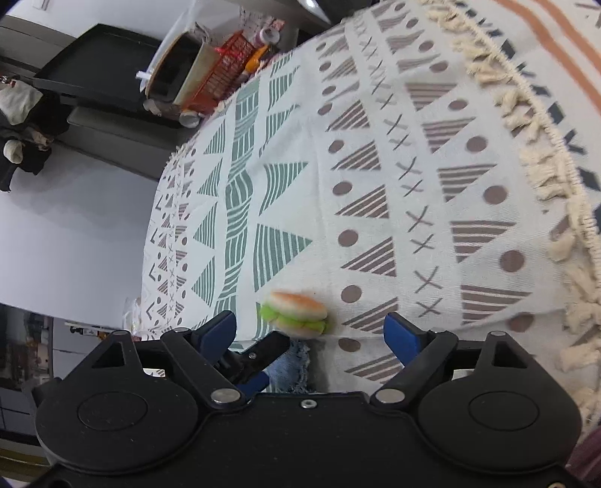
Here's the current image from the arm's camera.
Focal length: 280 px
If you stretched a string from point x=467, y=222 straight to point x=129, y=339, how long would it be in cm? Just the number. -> 19.4
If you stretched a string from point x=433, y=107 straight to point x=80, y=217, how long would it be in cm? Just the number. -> 160.5
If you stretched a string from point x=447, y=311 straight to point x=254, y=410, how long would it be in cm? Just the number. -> 14.7
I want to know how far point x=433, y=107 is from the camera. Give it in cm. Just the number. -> 20.0
